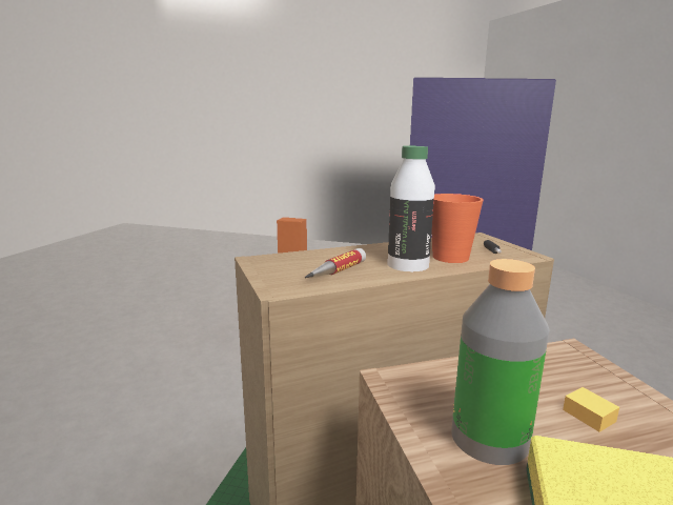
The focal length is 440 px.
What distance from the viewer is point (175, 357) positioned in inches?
104.98

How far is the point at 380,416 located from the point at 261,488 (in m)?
0.267

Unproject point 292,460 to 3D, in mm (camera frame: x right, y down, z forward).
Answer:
(-47, 231, 493)

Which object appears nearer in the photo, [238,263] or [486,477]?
[486,477]

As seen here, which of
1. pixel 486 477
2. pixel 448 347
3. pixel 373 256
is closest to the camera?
pixel 486 477

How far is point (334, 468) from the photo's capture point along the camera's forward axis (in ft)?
1.704

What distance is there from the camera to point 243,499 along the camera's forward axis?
0.679 m

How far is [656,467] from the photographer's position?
264 mm

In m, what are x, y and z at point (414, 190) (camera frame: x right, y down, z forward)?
(0.089, -0.069, 0.490)

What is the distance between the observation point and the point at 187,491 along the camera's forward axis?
67.47 inches

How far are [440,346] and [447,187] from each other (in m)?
1.349

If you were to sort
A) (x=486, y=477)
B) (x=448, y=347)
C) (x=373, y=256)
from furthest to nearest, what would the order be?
(x=373, y=256) → (x=448, y=347) → (x=486, y=477)

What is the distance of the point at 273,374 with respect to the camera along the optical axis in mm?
454

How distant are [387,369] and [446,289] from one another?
132 mm

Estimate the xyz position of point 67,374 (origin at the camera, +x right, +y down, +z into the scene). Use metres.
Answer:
(-1.446, 0.659, 2.508)

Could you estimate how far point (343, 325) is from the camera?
0.469 meters

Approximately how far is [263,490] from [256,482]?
2.28 inches

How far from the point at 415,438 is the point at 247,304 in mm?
250

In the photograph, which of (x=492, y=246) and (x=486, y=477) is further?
(x=492, y=246)

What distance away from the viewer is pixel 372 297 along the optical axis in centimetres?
47.3

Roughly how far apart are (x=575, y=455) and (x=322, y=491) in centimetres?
33.5

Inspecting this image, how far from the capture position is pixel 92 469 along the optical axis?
6.022 feet
